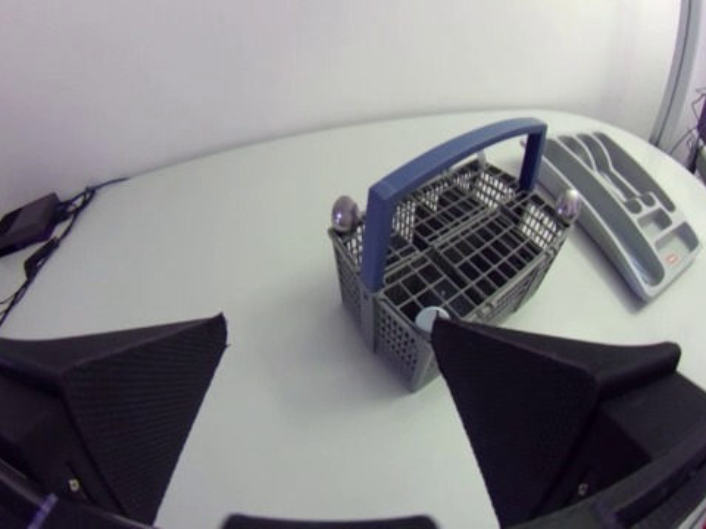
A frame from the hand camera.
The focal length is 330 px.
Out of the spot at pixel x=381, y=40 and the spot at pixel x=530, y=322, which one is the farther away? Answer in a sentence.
Ranking the spot at pixel x=381, y=40 and the spot at pixel x=530, y=322 by depth, the farther comes out as the spot at pixel x=381, y=40.
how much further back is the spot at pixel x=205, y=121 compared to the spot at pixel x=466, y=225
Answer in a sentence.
Compared with the spot at pixel x=466, y=225, the spot at pixel x=205, y=121 is farther from the lens by 0.289 m.
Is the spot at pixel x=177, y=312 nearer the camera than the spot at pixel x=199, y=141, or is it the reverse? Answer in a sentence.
In this photo, of the spot at pixel x=177, y=312 and the spot at pixel x=199, y=141, the one closer to the camera is the spot at pixel x=177, y=312.
